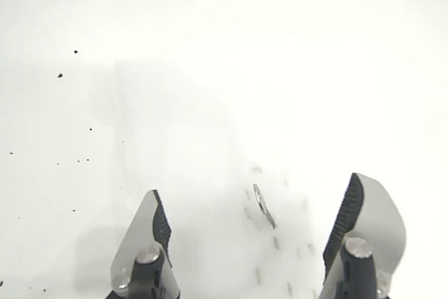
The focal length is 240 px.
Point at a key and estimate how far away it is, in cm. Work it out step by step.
Location: (264, 207)
Edges: (253, 184), (273, 228)
Apparent size = sqrt((273 - 253)^2 + (228 - 184)^2) = 48 px
True size: about 3.1 cm
Depth = focal length * true size / apparent size = 240 * 3.1 / 48 = 15.5 cm
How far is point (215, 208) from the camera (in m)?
0.153
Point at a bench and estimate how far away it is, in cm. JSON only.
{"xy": [368, 57], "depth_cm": 19.9}
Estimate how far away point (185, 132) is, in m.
0.161
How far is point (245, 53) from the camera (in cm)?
18.1
